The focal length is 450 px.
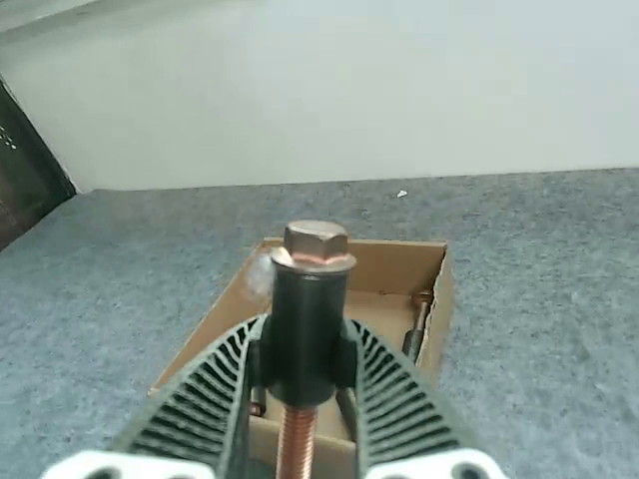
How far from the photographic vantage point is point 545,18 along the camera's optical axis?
34.9cm

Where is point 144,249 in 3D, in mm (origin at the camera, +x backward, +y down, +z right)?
(-519, 11, -215)

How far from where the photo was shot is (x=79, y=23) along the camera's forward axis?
50.8 cm

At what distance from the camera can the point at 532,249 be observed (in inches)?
13.77

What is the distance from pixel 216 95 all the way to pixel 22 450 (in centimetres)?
37.6

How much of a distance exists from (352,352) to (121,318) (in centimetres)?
38.0

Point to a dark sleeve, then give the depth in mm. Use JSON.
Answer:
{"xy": [303, 300], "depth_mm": 107}

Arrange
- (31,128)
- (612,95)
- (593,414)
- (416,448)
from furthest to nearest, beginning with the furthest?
(31,128), (612,95), (593,414), (416,448)

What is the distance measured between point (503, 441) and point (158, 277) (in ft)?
1.171

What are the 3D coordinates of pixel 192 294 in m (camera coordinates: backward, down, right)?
(-0.425, 0.052, -0.131)

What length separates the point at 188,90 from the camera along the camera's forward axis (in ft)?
1.686

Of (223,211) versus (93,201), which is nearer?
(223,211)

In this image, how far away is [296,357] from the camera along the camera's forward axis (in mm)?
112

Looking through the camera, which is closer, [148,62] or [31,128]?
[148,62]

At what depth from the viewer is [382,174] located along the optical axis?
0.491 meters

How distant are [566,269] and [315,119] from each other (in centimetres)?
28.4

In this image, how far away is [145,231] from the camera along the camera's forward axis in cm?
55.6

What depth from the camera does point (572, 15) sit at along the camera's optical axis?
34.1cm
